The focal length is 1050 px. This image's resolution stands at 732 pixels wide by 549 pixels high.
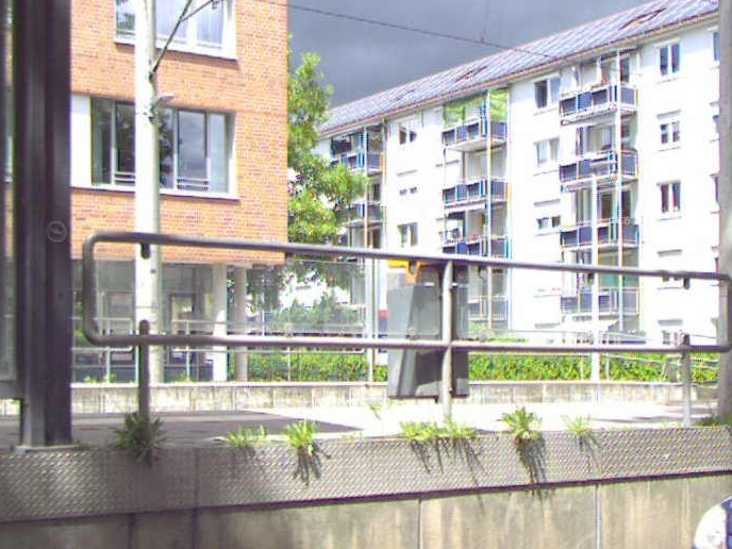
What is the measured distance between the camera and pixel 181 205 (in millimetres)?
21994

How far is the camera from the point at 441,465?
5.19 m

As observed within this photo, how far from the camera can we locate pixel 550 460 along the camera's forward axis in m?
5.57

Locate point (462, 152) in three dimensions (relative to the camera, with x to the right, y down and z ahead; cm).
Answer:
(484, -592, 5414)

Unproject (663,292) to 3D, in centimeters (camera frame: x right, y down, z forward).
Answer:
(1224, 71, 4400)

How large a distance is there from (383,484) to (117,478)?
52.1 inches

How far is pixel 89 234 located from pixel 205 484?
3.75ft

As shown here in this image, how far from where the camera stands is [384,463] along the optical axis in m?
4.96

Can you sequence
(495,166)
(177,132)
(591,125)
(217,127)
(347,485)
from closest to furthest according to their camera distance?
1. (347,485)
2. (217,127)
3. (177,132)
4. (591,125)
5. (495,166)

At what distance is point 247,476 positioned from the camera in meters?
4.58

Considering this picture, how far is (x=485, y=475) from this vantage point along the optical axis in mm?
5292

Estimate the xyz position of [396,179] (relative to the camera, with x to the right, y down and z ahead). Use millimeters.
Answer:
(1606, -5045, 58525)

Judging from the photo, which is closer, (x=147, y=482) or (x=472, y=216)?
(x=147, y=482)

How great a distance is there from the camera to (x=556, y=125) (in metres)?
47.0

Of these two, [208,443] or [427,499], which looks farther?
[427,499]

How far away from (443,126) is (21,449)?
49382 millimetres

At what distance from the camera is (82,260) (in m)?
4.40

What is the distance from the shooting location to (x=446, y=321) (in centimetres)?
546

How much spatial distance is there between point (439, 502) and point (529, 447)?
0.62 m

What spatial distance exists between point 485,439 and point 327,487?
0.96 m

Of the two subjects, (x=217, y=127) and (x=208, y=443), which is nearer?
(x=208, y=443)

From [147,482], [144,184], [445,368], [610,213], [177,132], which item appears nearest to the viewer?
[147,482]

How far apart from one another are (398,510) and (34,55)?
8.42 ft
